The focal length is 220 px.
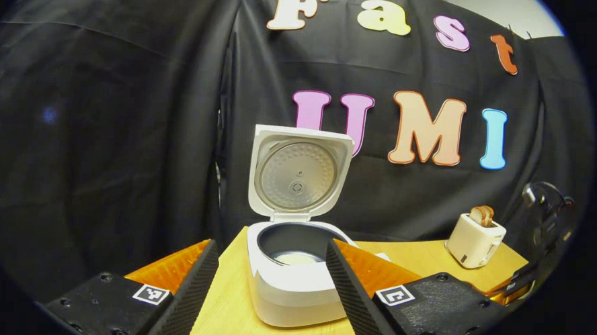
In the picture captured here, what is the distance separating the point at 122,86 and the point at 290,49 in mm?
673

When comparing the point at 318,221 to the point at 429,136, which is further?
the point at 318,221

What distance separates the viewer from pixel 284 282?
0.248 metres

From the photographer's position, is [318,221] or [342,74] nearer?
[342,74]

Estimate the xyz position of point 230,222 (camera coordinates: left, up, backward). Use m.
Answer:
(0.279, -0.271, -0.852)

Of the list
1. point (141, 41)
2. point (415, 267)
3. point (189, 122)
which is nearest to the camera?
point (141, 41)

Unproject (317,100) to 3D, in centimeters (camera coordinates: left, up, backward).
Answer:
(-7.9, 29.5, -79.9)

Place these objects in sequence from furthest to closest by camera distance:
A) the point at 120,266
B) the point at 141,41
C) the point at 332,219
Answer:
the point at 332,219 > the point at 120,266 > the point at 141,41

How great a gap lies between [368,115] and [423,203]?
46.3 cm

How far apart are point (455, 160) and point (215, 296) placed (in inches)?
37.13

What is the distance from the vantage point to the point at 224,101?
758mm

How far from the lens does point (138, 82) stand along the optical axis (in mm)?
374

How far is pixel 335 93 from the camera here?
0.771 meters

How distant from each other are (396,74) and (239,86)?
617mm

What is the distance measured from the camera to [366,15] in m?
0.661

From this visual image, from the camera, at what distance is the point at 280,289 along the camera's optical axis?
0.236 meters

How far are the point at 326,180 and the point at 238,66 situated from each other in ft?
1.990

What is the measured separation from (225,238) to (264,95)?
0.722 m

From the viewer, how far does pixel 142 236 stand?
46.3 cm

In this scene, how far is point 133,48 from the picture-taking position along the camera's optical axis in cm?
31.3

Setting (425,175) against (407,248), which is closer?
(407,248)

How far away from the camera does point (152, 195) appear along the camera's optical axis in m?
0.508

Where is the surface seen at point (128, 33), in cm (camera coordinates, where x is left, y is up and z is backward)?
(37.6, 33.6, -27.2)
